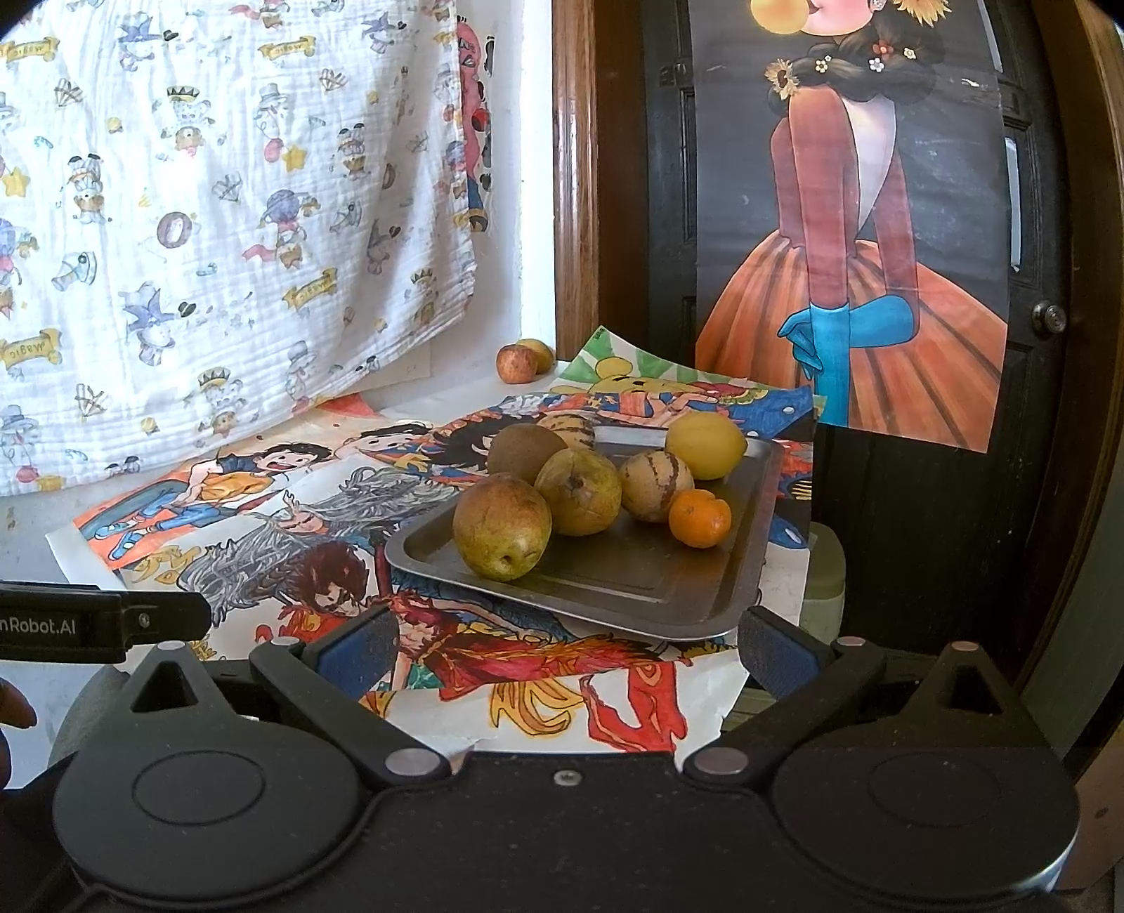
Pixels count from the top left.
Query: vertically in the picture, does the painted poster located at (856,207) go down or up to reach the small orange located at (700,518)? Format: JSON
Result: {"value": "down"}
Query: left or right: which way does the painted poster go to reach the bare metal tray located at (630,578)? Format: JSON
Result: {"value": "left"}
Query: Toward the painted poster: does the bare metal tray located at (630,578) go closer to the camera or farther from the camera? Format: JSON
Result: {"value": "farther"}
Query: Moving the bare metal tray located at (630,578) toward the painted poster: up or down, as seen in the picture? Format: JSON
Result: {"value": "up"}
